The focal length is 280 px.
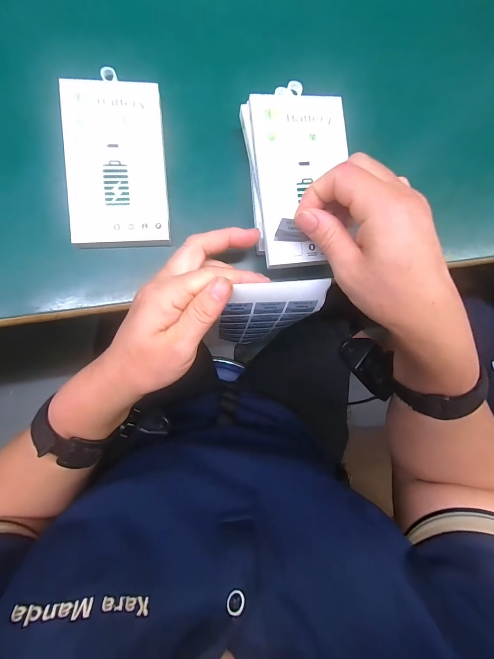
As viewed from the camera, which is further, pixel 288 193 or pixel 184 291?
pixel 288 193

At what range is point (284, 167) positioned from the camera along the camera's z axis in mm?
227

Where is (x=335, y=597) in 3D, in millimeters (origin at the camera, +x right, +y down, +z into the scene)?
(56, 168, 178)

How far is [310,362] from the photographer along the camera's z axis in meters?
0.475

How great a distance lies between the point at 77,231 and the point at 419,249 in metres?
0.250

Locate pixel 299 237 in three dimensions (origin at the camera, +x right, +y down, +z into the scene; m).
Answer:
(0.041, -0.071, 0.219)

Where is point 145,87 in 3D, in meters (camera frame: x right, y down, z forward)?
(-0.086, -0.205, 0.241)

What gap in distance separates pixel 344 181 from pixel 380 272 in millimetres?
60

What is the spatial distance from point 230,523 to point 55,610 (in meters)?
0.111

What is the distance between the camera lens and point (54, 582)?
6.71 inches

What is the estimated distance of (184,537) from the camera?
205 mm

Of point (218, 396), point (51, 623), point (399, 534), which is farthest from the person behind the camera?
point (218, 396)

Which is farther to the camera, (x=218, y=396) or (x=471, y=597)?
(x=218, y=396)

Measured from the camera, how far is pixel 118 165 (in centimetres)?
23.5

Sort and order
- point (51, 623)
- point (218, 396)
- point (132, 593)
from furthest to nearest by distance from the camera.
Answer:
point (218, 396)
point (132, 593)
point (51, 623)

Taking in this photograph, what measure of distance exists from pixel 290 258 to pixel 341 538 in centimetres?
21.1

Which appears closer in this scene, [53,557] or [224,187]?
[53,557]

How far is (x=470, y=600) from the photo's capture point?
18.4cm

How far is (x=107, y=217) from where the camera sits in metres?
0.234

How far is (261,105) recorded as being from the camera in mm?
222

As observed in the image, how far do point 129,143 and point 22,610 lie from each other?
322mm

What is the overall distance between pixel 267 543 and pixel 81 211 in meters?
0.292

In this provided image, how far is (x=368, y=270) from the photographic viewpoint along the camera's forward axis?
0.575ft
